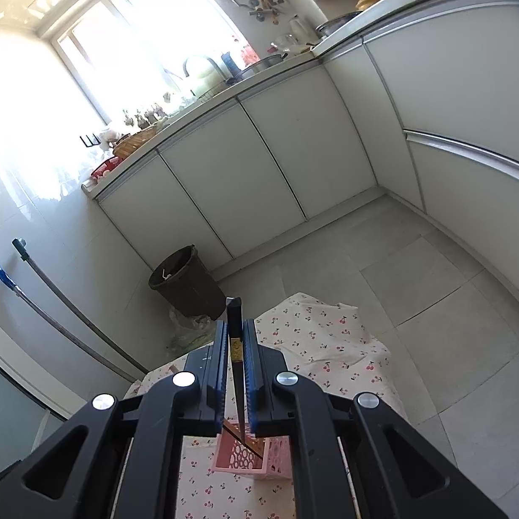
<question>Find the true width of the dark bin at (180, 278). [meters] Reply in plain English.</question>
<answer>Side to side, the width of the dark bin at (180, 278) is about 0.212 m.</answer>
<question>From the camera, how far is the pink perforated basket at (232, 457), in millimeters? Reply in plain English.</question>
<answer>The depth of the pink perforated basket at (232, 457) is 279 mm.</answer>
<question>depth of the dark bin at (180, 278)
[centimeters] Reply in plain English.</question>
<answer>The z-distance from the camera to the dark bin at (180, 278) is 99.3 cm.</answer>
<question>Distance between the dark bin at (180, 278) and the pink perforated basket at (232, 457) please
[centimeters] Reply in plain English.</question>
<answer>From the dark bin at (180, 278) to the pink perforated basket at (232, 457) it is 77.2 cm.</answer>
